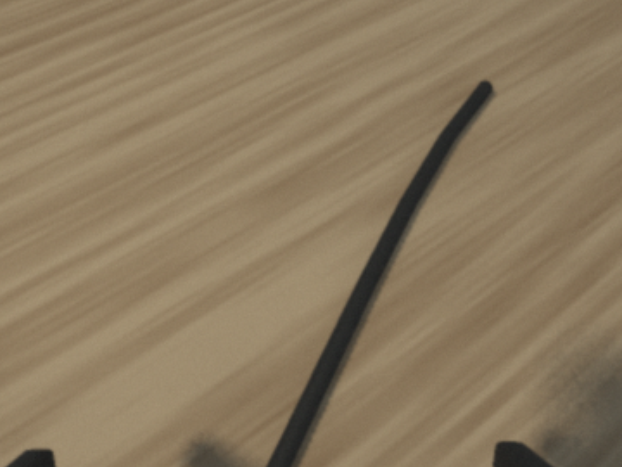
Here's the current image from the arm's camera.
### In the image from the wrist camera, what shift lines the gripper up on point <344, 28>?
Right: 1.1 in / up: 3.7 in

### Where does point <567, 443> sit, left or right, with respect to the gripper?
Right

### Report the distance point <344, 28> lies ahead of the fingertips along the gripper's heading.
6.2 in

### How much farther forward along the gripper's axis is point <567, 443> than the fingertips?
1.7 in

